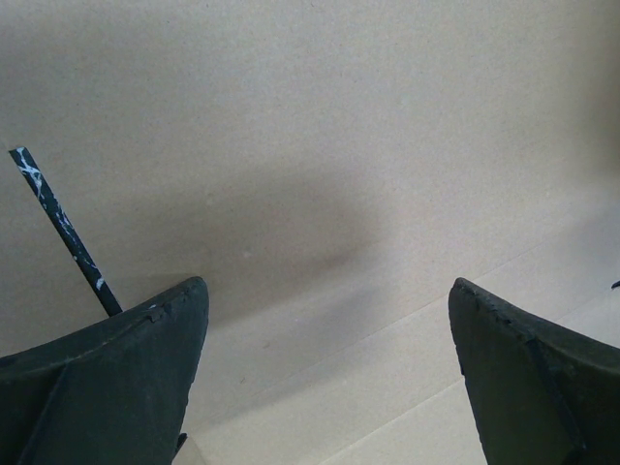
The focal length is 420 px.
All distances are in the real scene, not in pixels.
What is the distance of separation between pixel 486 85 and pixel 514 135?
2.9 centimetres

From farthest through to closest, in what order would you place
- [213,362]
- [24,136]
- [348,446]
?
[348,446]
[213,362]
[24,136]

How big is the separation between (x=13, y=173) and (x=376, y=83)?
0.116 meters

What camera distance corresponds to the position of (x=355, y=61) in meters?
0.143

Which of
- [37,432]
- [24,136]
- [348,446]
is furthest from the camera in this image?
[348,446]

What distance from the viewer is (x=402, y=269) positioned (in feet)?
0.599

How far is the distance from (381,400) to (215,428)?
8.1 cm

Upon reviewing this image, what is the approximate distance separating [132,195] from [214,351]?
0.218ft

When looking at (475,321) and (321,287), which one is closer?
(475,321)

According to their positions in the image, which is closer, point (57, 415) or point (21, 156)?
point (57, 415)

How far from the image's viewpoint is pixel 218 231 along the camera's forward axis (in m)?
0.146

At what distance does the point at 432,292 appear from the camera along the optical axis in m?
0.194

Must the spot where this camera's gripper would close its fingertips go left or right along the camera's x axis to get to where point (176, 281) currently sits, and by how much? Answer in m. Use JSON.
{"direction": "left", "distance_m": 0.052}

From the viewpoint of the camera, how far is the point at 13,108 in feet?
0.374

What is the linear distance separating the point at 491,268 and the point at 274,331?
0.113m

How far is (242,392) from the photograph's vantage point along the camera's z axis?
0.566ft

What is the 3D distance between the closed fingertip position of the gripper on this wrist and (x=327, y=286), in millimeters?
22

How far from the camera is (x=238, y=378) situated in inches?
6.67

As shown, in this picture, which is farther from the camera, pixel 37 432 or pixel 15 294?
pixel 15 294

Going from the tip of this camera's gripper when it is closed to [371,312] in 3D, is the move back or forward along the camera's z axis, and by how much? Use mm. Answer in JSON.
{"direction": "forward", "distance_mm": 35}

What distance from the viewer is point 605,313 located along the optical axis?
260mm

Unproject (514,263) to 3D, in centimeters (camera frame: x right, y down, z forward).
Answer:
(10.6, 1.6, 21.0)

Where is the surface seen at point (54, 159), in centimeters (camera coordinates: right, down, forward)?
(-7.2, -2.1, 12.1)

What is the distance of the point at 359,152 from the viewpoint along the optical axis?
15.6cm

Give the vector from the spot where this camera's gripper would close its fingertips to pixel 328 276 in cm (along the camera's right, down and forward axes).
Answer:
(0.2, -0.1, 2.0)

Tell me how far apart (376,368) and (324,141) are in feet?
0.365

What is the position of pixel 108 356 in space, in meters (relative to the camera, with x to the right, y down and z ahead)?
(-0.040, 0.025, 0.086)
